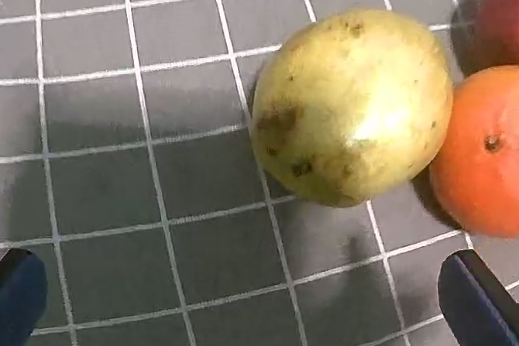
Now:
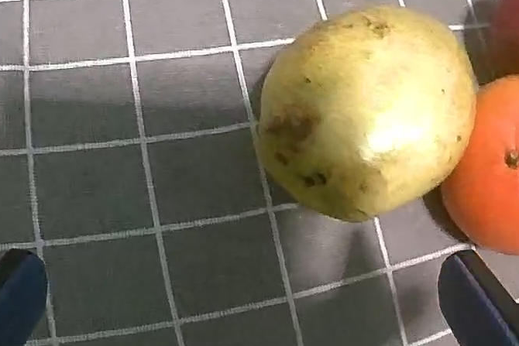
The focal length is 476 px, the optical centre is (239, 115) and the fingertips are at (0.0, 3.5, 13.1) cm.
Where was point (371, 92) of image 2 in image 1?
[349, 86]
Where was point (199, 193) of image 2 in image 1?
[203, 189]
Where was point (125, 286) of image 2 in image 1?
[135, 277]
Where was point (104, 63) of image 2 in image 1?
[112, 74]
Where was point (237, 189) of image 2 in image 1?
[238, 185]
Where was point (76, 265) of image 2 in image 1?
[89, 259]
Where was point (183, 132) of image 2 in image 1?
[187, 134]
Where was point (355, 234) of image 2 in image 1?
[351, 224]
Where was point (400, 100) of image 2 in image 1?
[376, 91]
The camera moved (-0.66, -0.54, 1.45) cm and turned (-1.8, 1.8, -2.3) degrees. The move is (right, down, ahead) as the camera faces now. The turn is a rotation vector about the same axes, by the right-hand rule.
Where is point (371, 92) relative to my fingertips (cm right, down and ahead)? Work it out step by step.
Same point in image 1: (349, 86)
Lens distortion: small
Without the rotation = (349, 86) rotated by (1.8, -1.8, 2.3) degrees = (335, 75)
Shift in x = 335 − 371 = -36 px
Pixels from centre = 335 − 239 = 96 px
Depth = (focal length × move right − pixels from centre × move ahead) / shift = (476 × (-0.66) − 96 × 1.45) / (-36) = (-314.16 − 139.2) / (-36) = -453.36 / (-36) = 12.6 cm
Right of the camera = (x − centre x) × depth / focal length = (371 − 239) × 12.6 / 476 = 3.5 cm
Down from the camera = (y − centre y) × depth / focal length = (92 − 115) × 12.6 / 476 = -0.6 cm
From the fingertips = (right, down, depth) − fingertips = (3.5, -0.6, 12.6) − (0.0, 3.5, 13.1) = (3.5, -4.1, -0.5) cm
Between the fingers? no
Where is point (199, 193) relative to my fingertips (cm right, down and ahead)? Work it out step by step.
Same point in image 1: (203, 189)
Lens distortion: small
Without the rotation = (203, 189) rotated by (1.8, -1.8, 2.3) degrees = (185, 172)
Shift in y = 172 − 193 = -21 px
Pixels from centre = 172 − 115 = 57 px
Depth = (focal length × move down − pixels from centre × move ahead) / shift = (476 × (-0.54) − 57 × 1.45) / (-21) = (-257.04 − 82.65) / (-21) = -339.69 / (-21) = 16.2 cm
Right of the camera = (x − centre x) × depth / focal length = (199 − 239) × 16.2 / 476 = -1.4 cm
Down from the camera = (y − centre y) × depth / focal length = (193 − 115) × 16.2 / 476 = 2.7 cm
From the fingertips = (right, down, depth) − fingertips = (-1.4, 2.7, 16.2) − (0.0, 3.5, 13.1) = (-1.4, -0.8, 3.1) cm
Between the fingers? no
